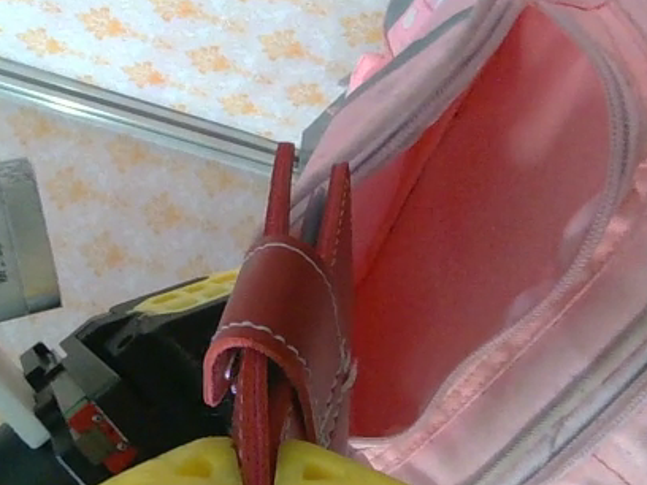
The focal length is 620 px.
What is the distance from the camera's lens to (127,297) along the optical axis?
2.469 feet

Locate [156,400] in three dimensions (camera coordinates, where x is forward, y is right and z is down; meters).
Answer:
(0.176, -0.048, 0.046)

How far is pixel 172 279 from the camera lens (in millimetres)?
783

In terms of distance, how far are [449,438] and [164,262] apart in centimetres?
60.5

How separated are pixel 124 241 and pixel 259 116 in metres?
0.238

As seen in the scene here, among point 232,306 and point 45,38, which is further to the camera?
point 45,38

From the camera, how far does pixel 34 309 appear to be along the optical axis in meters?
0.160

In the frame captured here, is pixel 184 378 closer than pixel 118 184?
Yes

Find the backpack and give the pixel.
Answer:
(643, 385)

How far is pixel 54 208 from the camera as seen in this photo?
73.8 cm

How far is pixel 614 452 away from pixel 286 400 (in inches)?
5.98

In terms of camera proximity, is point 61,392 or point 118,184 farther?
point 118,184

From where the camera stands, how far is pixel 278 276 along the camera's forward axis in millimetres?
103

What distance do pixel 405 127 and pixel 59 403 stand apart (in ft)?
0.411

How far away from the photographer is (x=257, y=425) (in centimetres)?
8.4

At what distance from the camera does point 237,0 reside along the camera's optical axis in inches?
23.93

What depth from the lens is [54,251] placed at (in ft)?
2.380

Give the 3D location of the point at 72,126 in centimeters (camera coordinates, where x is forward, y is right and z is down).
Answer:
(77.3, -32.5, -15.1)
